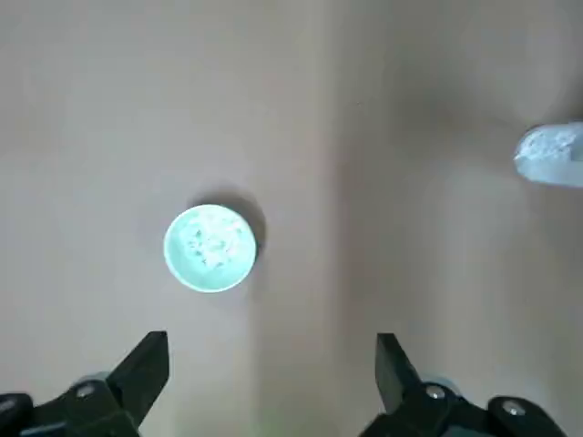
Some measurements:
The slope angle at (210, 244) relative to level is 1 degree.
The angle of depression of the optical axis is 81 degrees.
